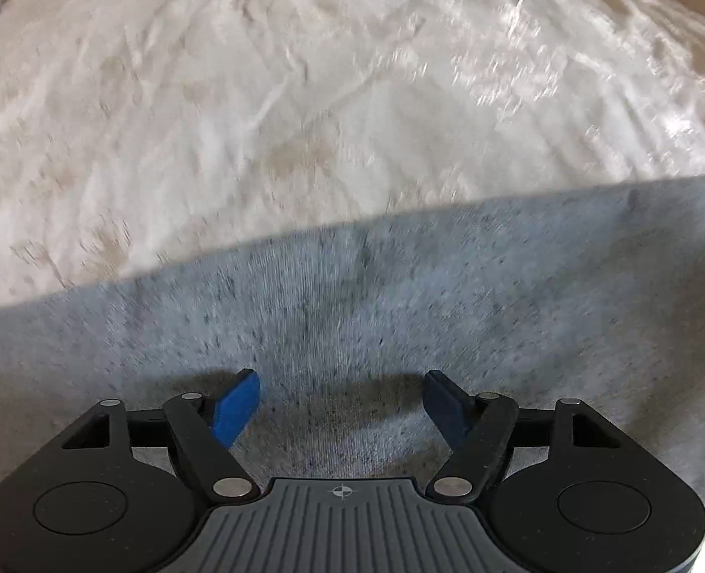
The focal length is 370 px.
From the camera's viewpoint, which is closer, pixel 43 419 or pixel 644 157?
pixel 43 419

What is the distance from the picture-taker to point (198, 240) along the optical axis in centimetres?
16.7

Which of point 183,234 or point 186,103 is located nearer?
point 183,234

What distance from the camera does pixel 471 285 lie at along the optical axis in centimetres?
15.2

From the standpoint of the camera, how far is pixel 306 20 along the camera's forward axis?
9.44 inches

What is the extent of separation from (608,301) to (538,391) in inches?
2.32

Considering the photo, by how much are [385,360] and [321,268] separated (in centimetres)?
4.6

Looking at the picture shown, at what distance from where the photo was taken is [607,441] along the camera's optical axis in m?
0.070

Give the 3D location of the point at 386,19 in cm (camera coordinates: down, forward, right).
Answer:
(-21.0, 23.9, 2.8)

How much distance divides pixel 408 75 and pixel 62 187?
0.235 metres

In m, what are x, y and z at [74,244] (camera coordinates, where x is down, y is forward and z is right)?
(-0.025, 0.168, -0.156)

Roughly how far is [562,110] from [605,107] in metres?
0.048

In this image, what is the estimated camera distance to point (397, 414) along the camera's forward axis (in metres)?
0.135

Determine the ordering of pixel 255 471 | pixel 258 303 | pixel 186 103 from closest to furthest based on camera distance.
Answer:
1. pixel 255 471
2. pixel 258 303
3. pixel 186 103

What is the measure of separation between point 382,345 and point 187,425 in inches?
3.26

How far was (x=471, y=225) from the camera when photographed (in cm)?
16.3

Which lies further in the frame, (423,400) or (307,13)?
(307,13)

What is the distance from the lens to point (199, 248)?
165 millimetres

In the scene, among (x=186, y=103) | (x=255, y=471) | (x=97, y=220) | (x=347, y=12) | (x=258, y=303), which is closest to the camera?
(x=255, y=471)

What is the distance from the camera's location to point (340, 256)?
0.157 m

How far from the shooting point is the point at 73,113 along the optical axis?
0.709 ft

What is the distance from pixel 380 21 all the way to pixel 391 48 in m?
0.046

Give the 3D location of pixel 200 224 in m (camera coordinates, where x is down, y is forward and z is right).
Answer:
(-0.030, 0.170, -0.074)
